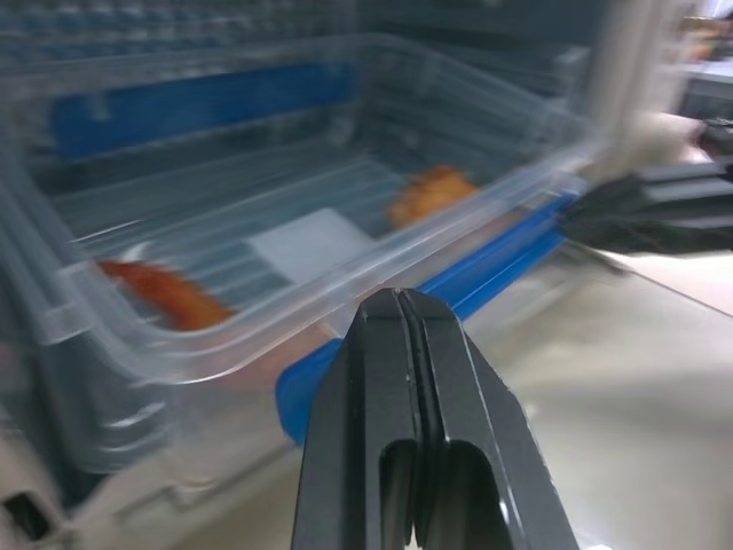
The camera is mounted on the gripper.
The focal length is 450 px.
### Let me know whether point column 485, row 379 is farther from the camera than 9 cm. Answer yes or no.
No

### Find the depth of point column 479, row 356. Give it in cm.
7.1 cm

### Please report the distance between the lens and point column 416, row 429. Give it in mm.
62 mm

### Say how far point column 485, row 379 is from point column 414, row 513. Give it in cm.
2.2 cm

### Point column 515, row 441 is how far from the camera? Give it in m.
0.060 m

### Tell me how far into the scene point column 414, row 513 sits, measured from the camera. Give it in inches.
2.5 in

